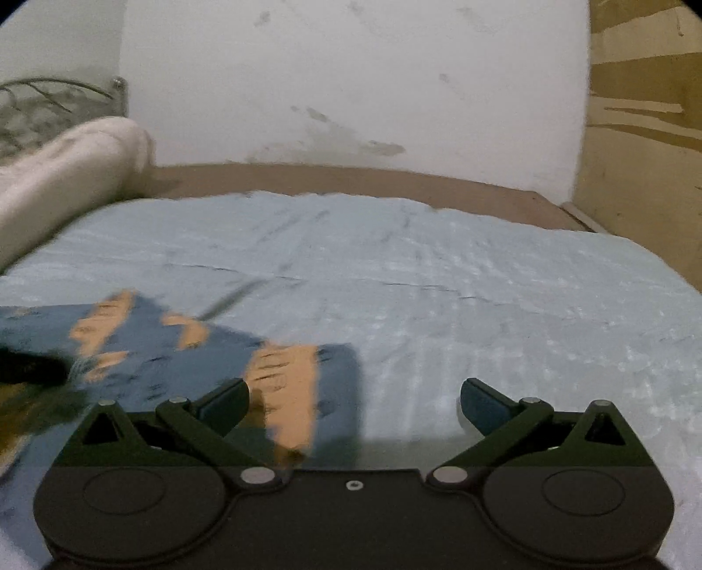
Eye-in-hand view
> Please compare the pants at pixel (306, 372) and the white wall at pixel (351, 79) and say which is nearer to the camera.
The pants
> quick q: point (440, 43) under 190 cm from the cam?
Yes
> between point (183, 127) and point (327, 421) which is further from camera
Point (183, 127)
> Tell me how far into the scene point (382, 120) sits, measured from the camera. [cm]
116.6 cm
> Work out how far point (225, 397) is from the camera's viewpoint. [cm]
10.9 cm
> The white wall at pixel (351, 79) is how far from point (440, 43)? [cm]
39.4 cm
